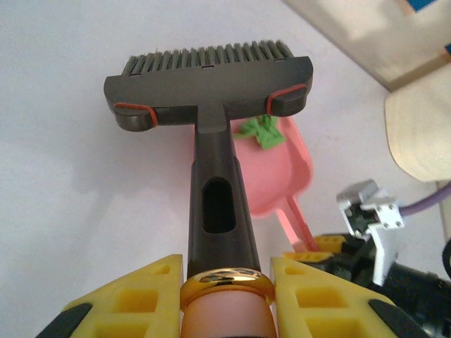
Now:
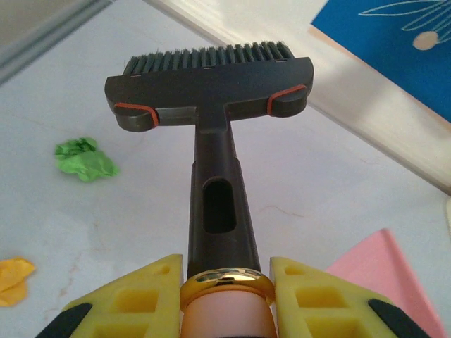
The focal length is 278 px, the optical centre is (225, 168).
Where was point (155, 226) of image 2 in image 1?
[23, 150]
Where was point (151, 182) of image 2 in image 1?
[5, 81]
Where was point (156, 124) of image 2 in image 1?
moved
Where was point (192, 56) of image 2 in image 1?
moved
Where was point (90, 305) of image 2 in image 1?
on the gripper
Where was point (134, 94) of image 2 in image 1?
moved
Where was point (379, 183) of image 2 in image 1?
[325, 79]
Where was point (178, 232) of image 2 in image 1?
[65, 155]
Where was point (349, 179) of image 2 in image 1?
hidden
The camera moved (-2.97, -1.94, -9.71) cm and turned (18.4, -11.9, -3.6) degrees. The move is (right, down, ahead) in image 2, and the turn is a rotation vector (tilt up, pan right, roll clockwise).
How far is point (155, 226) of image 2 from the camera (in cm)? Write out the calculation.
Same point in image 1: (23, 150)
Lens distortion: small
Corrected for the turn = (23, 150) rotated by (-18.4, 11.9, 3.6) degrees = (96, 228)
Parallax in x = 96 - 155 = -59 px
Pixels from centre = 96 - 225 = -129 px
Depth = (focal length · move right - pixels from centre · move ahead) / parallax = (278 · (-2.97) - (-129) · (-9.71)) / (-59) = (-825.66 - 1252.59) / (-59) = -2078.25 / (-59) = 35.2 cm
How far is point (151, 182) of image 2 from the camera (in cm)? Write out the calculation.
Same point in image 1: (5, 81)
Lens distortion: small
Corrected for the turn = (5, 81) rotated by (-18.4, 11.9, 3.6) degrees = (97, 168)
Parallax in x = 97 - 151 = -54 px
Pixels from centre = 97 - 225 = -128 px
Depth = (focal length · move right - pixels from centre · move ahead) / parallax = (278 · (-2.97) - (-128) · (-9.71)) / (-54) = (-825.66 - 1242.88) / (-54) = -2068.54 / (-54) = 38.3 cm
